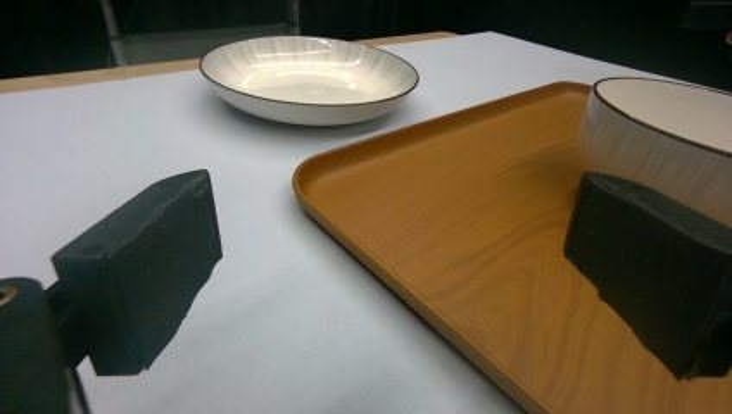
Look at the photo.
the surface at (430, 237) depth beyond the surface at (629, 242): 12.2 centimetres
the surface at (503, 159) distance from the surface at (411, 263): 13.8 centimetres
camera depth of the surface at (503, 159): 27.3 centimetres
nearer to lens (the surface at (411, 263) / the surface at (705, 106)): The surface at (411, 263)
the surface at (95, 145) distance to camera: 24.0 centimetres
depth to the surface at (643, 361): 14.6 centimetres
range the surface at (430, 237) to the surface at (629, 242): 12.4 centimetres
